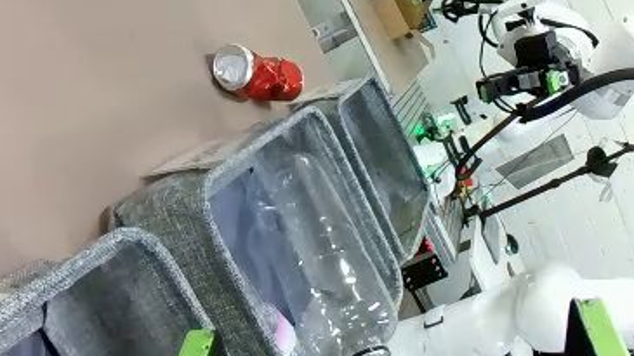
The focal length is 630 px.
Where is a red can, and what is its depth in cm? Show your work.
Pixel: (249, 73)
Endpoints: (250, 98), (263, 57)
Apparent size = √((263 − 250)² + (98 − 57)²) = 43 px
Real size ≈ 4.8 cm
Depth = focal length × real size ÷ apparent size = 630 × 4.8 ÷ 43 = 70.3 cm
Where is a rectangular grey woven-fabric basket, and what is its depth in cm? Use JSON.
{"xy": [122, 306], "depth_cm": 34.4}
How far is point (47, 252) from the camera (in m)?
0.37
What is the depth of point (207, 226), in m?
0.38
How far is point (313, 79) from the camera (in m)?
0.98
